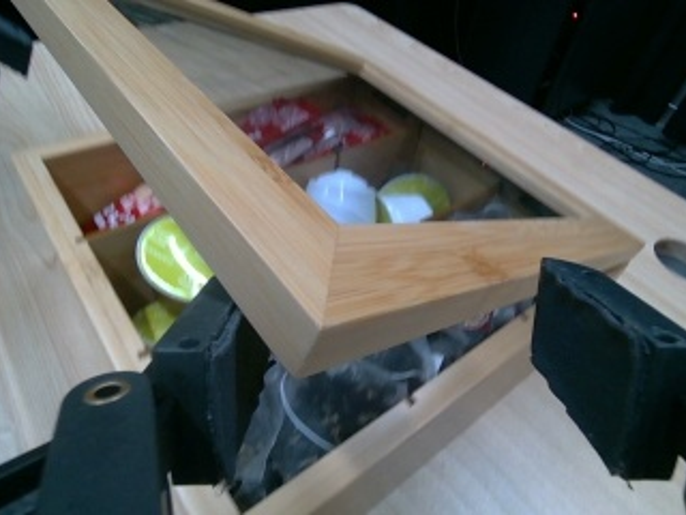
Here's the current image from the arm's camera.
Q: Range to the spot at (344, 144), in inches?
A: It's 11.6 in away.
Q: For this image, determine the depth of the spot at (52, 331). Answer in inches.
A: Its depth is about 10.0 in.
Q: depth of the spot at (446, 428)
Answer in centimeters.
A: 20.1 cm, roughly.
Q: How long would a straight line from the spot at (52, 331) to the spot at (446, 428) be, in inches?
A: Roughly 8.3 in in a straight line.
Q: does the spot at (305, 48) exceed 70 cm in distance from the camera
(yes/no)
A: No.
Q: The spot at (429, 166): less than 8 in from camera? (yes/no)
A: No.
